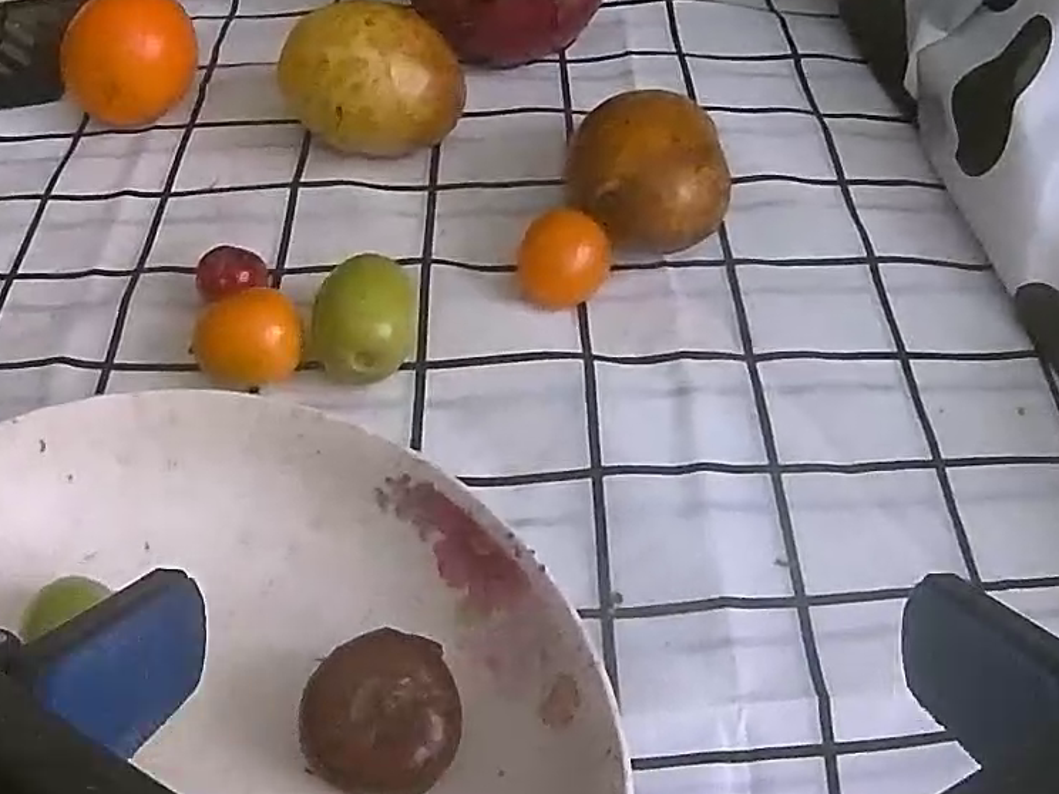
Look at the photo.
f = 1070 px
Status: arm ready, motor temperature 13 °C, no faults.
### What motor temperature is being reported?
13 °C

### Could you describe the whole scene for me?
Several round fruits in orange, yellow, green, brown and red are scattered on a white cloth with a black grid pattern. A pale plate with a reddish stain sits at the lower left, holding a brown round item and a green one. Two gripper fingers reach in from the bottom corners.

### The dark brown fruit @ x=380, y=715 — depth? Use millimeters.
Close to 198 mm.

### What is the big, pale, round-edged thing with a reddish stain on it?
It is a plate.

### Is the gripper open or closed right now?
The gripper is open.

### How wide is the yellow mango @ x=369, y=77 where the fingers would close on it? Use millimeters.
Looks like 61 mm.

